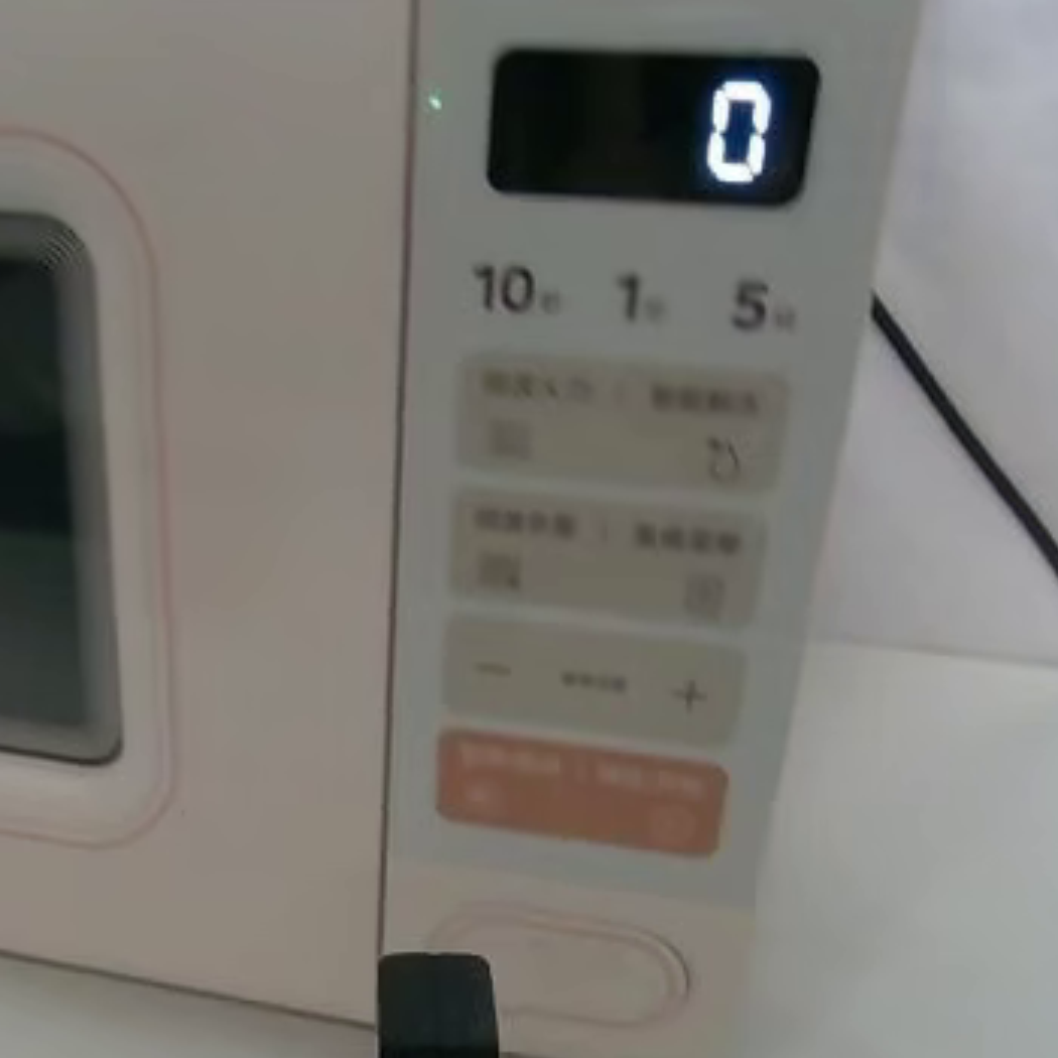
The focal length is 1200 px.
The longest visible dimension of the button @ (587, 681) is 5.8cm.
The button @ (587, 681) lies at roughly 23.7cm from the camera.
